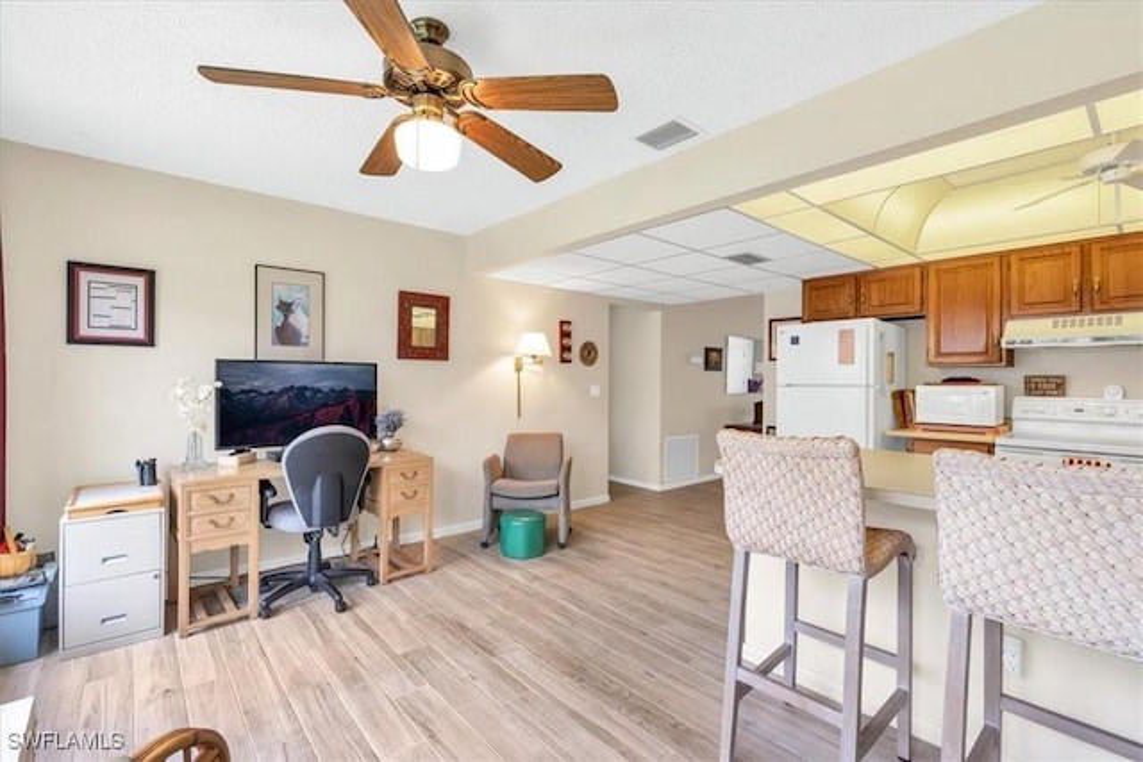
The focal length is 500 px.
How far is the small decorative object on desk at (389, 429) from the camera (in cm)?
368.2
